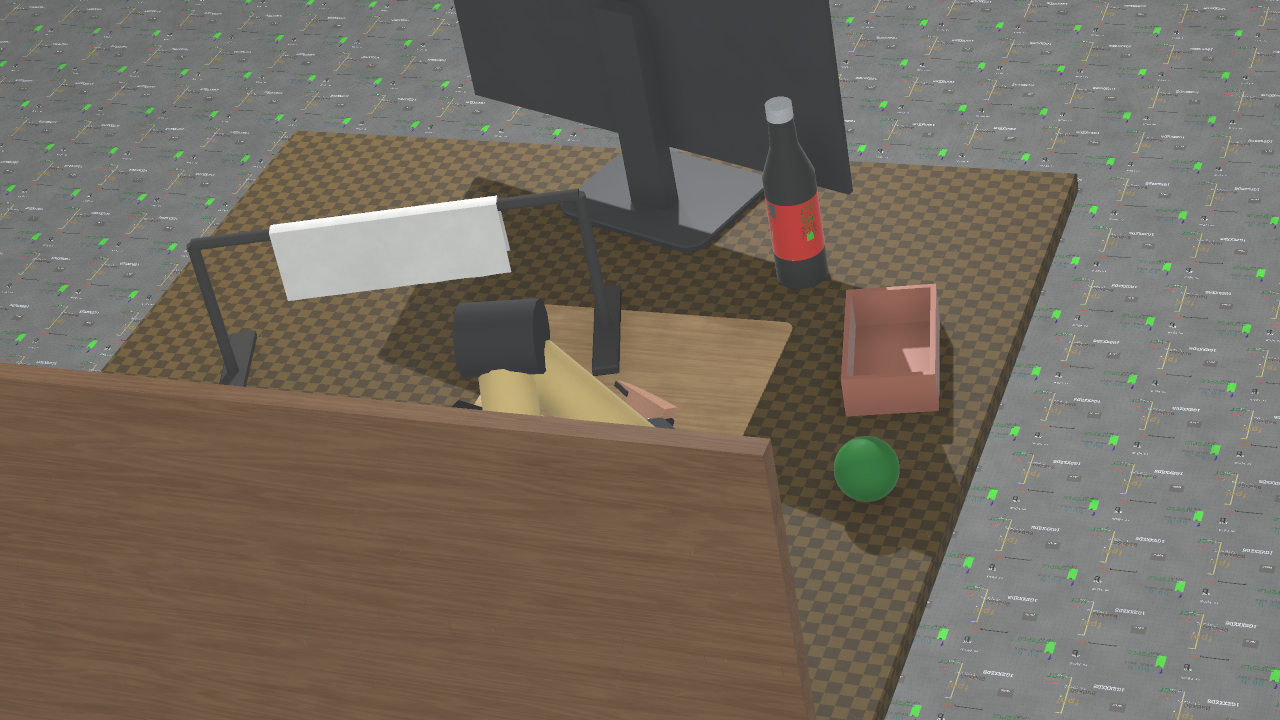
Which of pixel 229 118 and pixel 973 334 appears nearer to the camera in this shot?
pixel 973 334

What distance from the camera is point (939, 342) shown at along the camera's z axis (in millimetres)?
2684

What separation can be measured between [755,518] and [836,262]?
0.993m

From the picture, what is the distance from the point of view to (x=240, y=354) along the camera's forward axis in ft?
9.381

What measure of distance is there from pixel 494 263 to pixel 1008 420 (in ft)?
4.595

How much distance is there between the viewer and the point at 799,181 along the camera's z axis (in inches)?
107.35

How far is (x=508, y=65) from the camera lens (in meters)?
3.038

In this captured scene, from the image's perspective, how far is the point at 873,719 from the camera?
2.248 meters

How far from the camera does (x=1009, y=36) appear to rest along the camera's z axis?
4845 millimetres

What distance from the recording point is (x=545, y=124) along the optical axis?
4.858 metres

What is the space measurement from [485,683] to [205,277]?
2.664 feet

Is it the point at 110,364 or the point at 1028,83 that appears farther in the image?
the point at 1028,83

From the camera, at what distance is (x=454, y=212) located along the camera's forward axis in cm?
268.9

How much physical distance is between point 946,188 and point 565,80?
18.96 inches

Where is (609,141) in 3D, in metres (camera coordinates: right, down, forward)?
(-0.059, -0.426, 4.767)

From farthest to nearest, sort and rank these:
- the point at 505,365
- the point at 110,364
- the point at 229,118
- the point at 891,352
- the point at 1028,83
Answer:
the point at 229,118 > the point at 1028,83 > the point at 110,364 > the point at 891,352 > the point at 505,365

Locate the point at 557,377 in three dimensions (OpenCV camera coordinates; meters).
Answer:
(-0.075, 0.016, 2.211)
